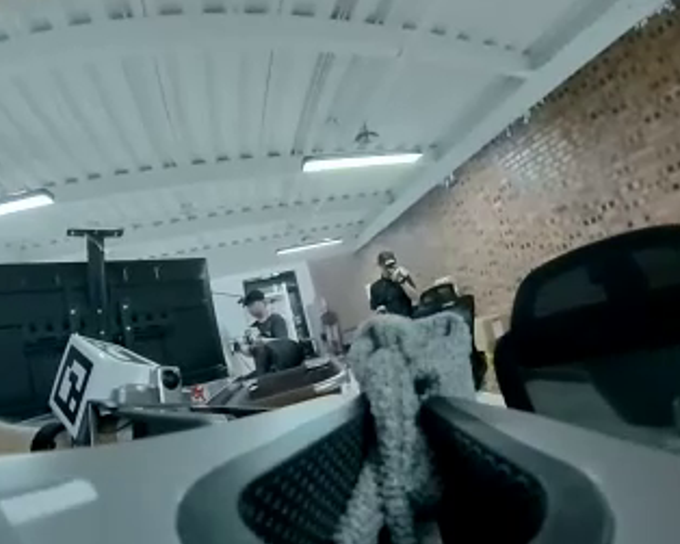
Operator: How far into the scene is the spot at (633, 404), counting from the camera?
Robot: 0.36 m
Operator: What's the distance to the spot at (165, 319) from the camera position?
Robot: 1.51 m
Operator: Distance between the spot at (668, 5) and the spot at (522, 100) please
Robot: 1.39 m
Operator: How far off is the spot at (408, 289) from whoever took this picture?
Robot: 3.35 m
